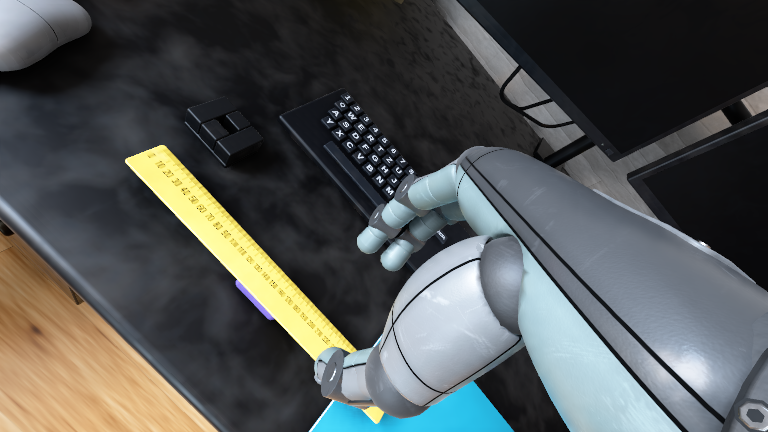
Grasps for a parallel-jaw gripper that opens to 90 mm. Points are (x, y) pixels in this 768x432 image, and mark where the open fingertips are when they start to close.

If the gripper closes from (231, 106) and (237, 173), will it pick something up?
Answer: Yes

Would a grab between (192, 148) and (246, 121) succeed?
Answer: Yes

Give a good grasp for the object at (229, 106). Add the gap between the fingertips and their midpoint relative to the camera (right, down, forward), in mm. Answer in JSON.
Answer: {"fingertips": [[200, 166], [261, 132]], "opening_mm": 83, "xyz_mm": [-159, -72, 349]}

